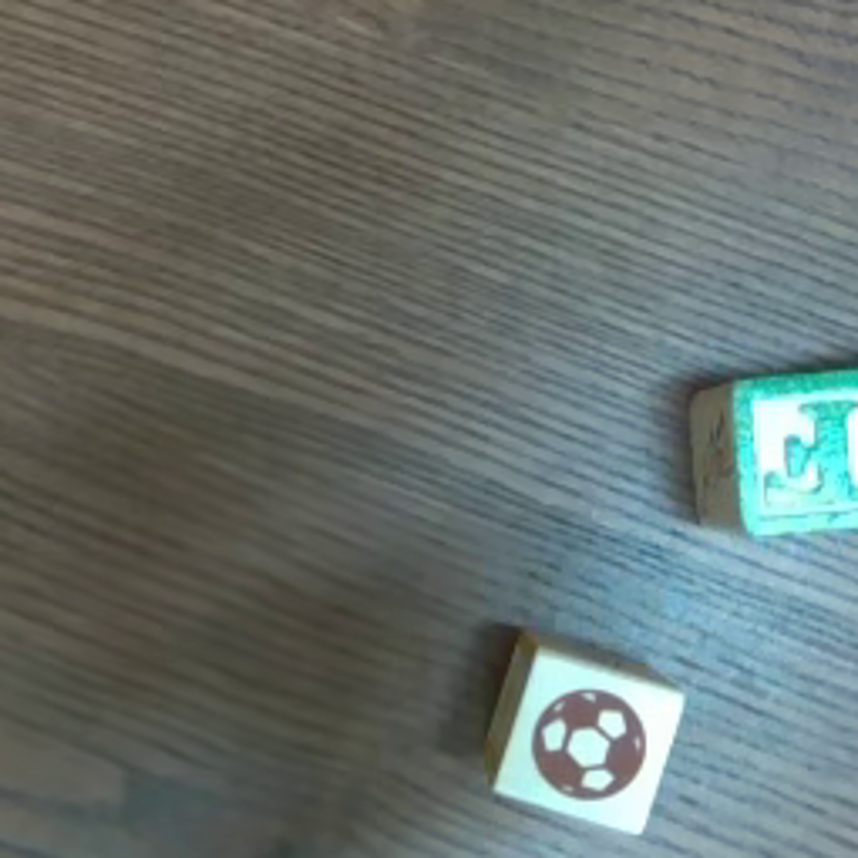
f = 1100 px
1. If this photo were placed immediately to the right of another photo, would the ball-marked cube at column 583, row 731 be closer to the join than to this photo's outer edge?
no
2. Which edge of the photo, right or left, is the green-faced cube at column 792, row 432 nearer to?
right
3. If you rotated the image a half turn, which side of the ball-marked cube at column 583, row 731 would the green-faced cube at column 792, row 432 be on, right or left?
left
